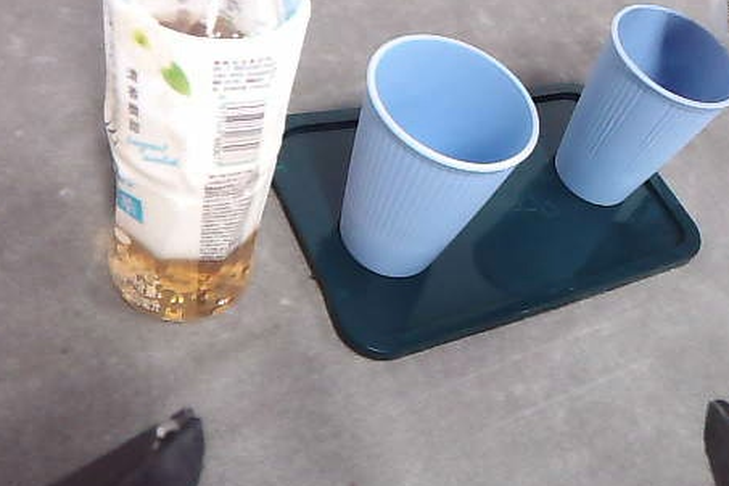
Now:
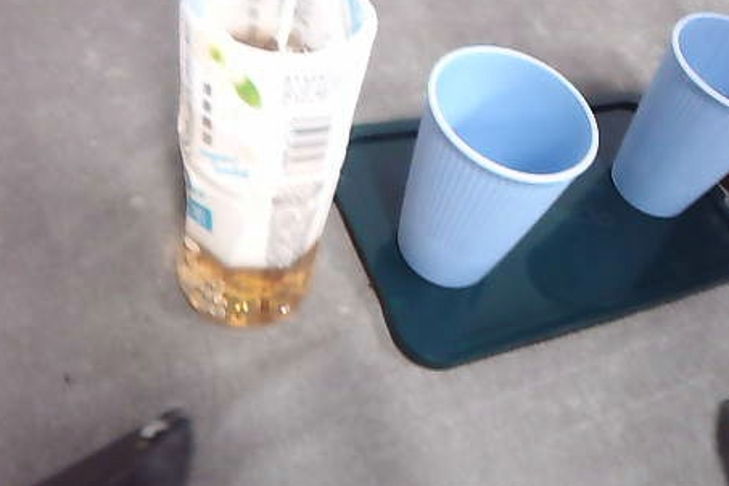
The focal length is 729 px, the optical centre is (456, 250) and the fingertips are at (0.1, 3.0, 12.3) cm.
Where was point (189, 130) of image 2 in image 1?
[116, 118]
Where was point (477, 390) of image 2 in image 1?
[421, 379]
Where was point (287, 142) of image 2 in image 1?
[219, 130]
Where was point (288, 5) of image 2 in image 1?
out of view
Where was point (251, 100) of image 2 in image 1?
[180, 87]
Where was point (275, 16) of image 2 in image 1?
[205, 1]
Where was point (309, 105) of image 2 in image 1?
[241, 92]
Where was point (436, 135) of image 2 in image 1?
[376, 124]
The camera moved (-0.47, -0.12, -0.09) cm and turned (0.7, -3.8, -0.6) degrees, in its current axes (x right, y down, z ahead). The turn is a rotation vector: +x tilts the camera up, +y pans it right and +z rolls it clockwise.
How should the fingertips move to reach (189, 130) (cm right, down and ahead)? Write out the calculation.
In image 1: (116, 118)
Lens distortion: small
Corrected for the turn = (116, 118) rotated by (-0.7, 3.8, 0.6) degrees = (175, 128)
Parallax in x = 175 − 189 = -14 px
Pixels from centre = 175 − 456 = -281 px
Depth = (focal length × move right − pixels from centre × move ahead) / parallax = (729 × (-0.47) − (-281) × (-0.09)) / (-14) = (-342.63 − 25.29) / (-14) = -367.92 / (-14) = 26.3 cm
Right of the camera = (x − centre x) × depth / focal length = (189 − 456) × 26.3 / 729 = -9.6 cm
Down from the camera = (y − centre y) × depth / focal length = (130 − 250) × 26.3 / 729 = -4.3 cm
From the fingertips = (right, down, depth) − fingertips = (-9.6, -4.3, 26.3) − (0.1, 3.0, 12.3) = (-9.7, -7.3, 14.0) cm
Is that point where the fingertips would close? no
